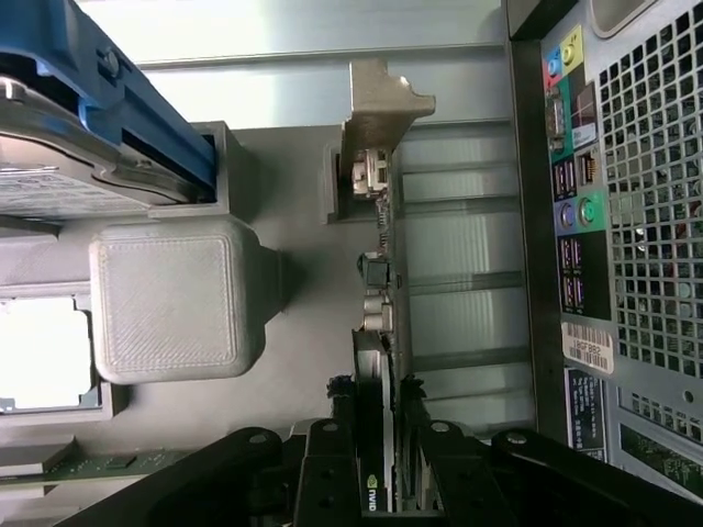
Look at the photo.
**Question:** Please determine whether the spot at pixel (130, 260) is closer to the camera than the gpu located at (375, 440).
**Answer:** yep

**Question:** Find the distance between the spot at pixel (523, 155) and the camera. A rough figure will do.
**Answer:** Maybe 21 cm.

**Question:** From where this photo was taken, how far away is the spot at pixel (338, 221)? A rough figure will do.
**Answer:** Around 21 cm.

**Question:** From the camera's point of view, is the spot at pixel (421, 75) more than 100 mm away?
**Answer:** yep

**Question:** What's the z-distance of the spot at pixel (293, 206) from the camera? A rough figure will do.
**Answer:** I'd say 21 cm.

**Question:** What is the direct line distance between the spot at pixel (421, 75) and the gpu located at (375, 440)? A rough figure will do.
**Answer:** About 18 cm, straight-line.

